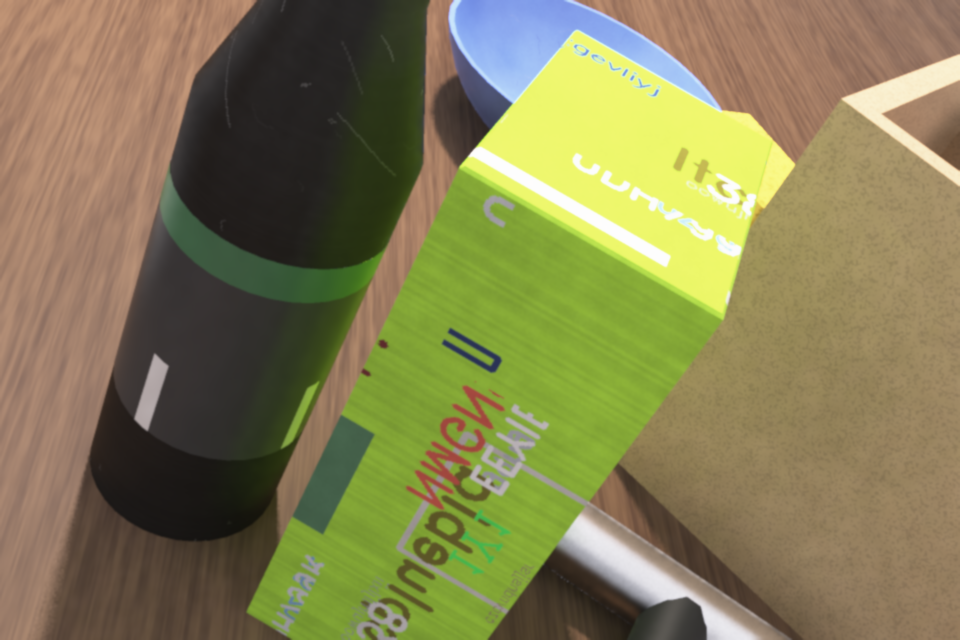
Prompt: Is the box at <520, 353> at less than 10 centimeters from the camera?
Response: no

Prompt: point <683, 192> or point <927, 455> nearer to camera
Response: point <683, 192>

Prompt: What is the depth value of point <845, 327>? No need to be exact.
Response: approx. 37 centimeters

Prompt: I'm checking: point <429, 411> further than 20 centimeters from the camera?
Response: yes

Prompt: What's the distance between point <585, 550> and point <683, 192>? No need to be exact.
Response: approx. 16 centimeters

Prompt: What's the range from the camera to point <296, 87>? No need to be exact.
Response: approx. 25 centimeters

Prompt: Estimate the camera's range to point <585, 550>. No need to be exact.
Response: approx. 37 centimeters

